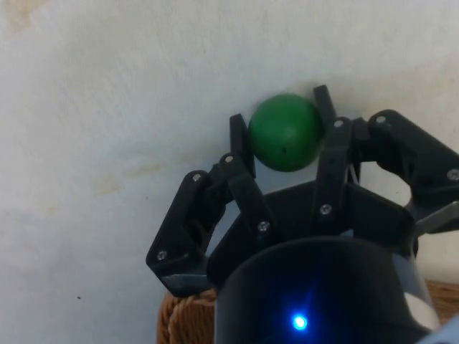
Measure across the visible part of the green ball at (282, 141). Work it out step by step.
True size ~ 4.2 cm
Edge pixels: (275, 170), (295, 94)
Apparent size = sqrt((295 - 275)**2 + (170 - 94)**2) = 79 px
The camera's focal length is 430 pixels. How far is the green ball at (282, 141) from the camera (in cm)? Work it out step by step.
Depth = focal length * true size / apparent size = 430 * 4.2 / 79 = 22.9 cm
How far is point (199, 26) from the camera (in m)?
0.243
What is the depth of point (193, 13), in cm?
24.0
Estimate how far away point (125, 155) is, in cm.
29.2
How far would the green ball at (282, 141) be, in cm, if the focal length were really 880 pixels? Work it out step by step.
Depth = focal length * true size / apparent size = 880 * 4.2 / 79 = 46.8 cm
